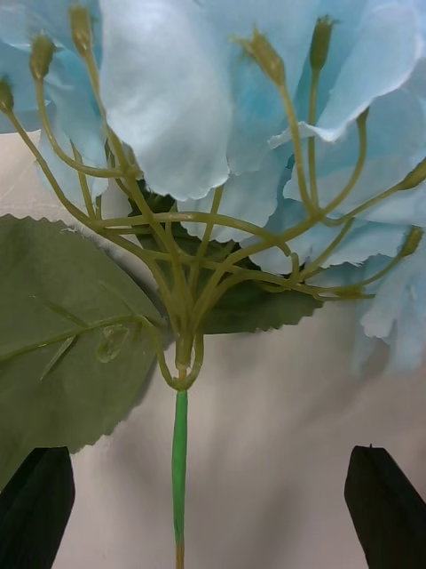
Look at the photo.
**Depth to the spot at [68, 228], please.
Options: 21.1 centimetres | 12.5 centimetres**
12.5 centimetres

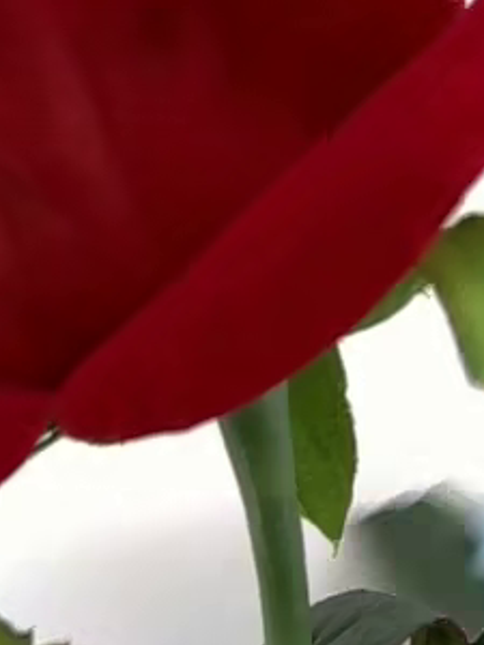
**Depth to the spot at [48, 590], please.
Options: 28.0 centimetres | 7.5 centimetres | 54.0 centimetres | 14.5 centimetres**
28.0 centimetres

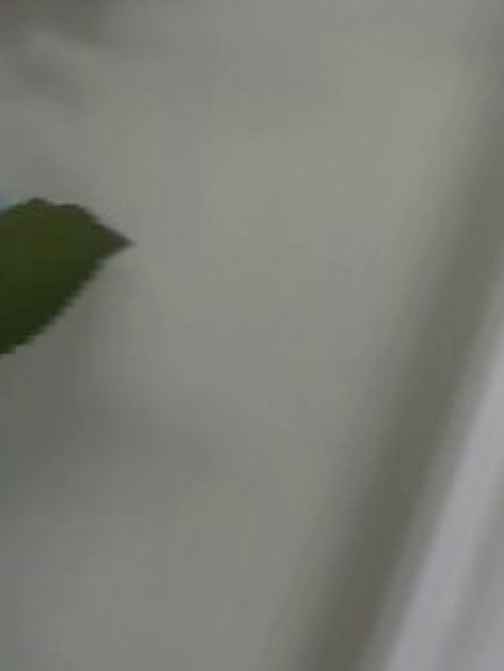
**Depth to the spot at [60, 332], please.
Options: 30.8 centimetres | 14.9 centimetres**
30.8 centimetres

